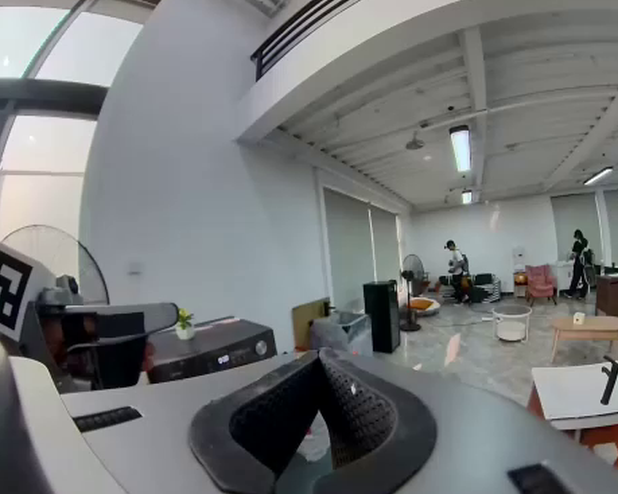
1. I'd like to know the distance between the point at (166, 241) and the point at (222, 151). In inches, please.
37
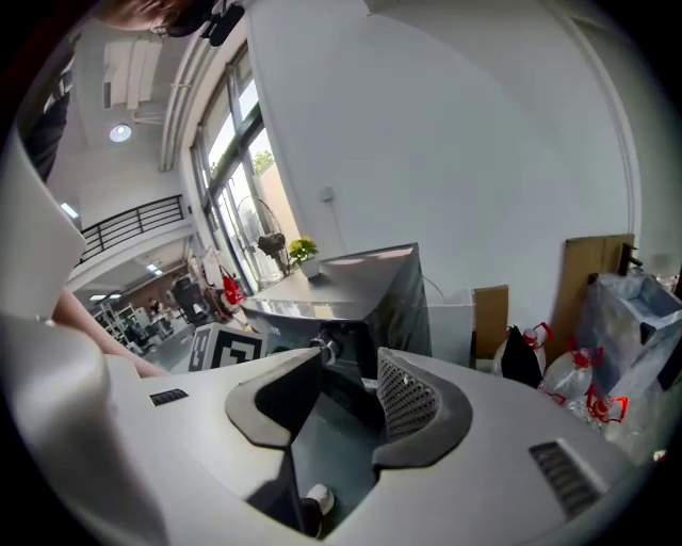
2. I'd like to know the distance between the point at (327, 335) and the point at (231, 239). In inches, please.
131
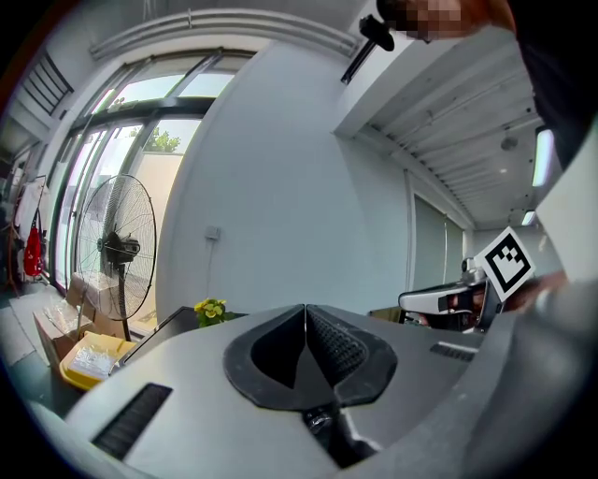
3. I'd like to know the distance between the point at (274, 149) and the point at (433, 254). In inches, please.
113
